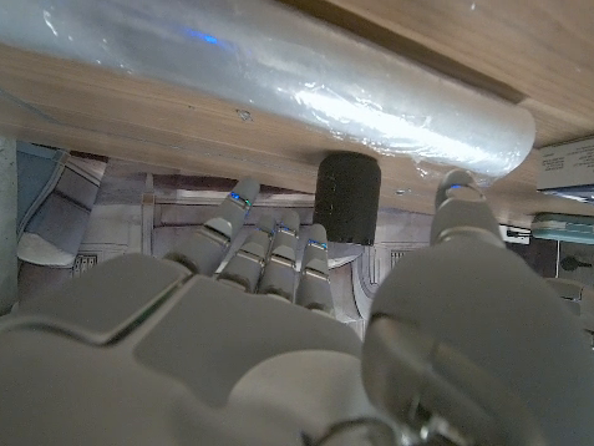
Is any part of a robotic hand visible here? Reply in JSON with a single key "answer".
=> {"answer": "yes"}
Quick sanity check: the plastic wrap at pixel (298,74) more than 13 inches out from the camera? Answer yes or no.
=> No.
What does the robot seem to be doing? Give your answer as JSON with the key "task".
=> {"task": "reaching toward the items on the wooden surface, perhaps to grasp one"}
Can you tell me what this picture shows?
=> A grey robotic hand reaches toward a wooden surface where a long, shiny, clear-wrapped roll lies near a short black cylinder.
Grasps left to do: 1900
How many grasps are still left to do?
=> 1900 grasps
